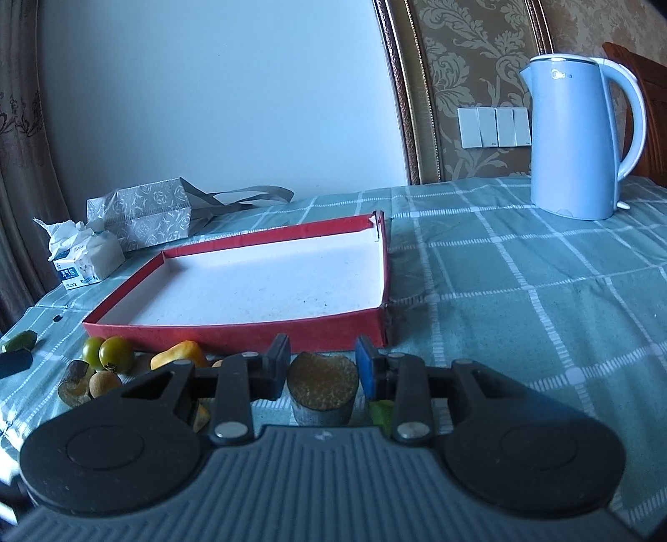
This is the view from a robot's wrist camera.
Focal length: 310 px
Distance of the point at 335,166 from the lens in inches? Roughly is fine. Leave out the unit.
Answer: 29
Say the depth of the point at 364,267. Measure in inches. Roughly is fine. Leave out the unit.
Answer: 12
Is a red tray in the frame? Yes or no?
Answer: yes
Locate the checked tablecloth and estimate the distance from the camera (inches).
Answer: 521,300, 8 in
